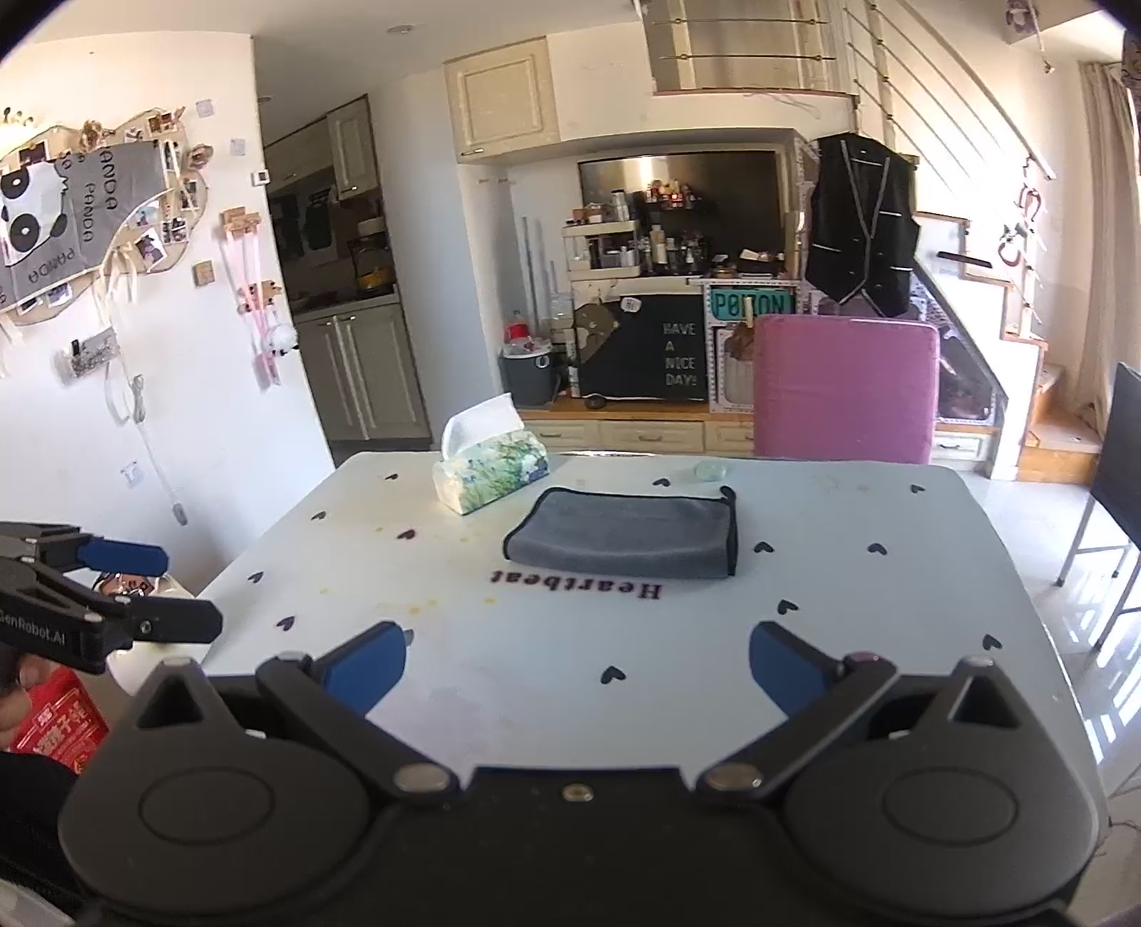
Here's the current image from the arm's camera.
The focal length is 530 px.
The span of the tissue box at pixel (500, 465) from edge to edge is 95 mm.
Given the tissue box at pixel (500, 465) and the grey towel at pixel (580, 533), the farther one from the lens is the tissue box.
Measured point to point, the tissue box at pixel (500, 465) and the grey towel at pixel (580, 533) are 196 mm apart.
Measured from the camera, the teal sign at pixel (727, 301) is 2035 mm away.
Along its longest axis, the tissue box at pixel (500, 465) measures 191 mm.
